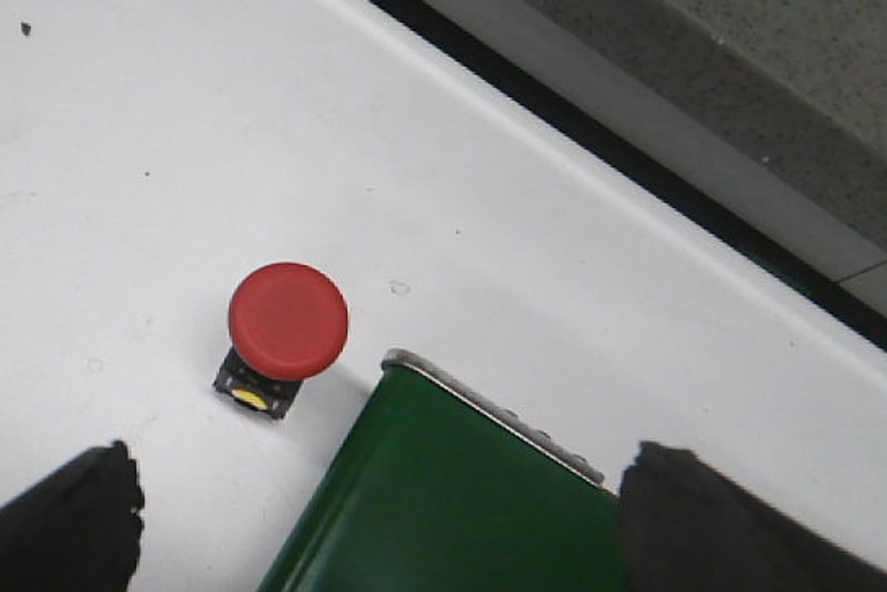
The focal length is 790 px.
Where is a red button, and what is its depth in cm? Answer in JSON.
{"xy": [288, 311], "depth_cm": 24.9}
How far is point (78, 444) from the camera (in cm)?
29.2
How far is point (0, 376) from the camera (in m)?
0.29
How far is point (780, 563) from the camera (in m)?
0.08
